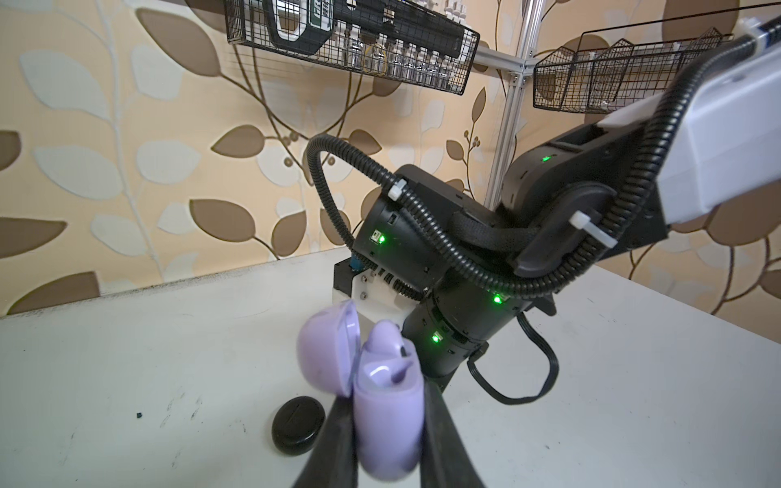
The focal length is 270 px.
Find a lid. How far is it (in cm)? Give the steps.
Location: (329, 336)
Endpoints: (298, 339), (358, 350)
Size in the image = sqrt((358 - 298)**2 + (350 - 339)**2) = 61 px
True size ~ 1.9 cm
Depth = focal length * true size / size in the image = 270 * 1.9 / 61 = 8.4 cm
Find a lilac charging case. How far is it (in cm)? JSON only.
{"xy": [375, 371], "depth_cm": 7.9}
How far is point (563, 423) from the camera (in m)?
0.295
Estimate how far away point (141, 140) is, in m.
0.407
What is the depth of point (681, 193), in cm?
12.8
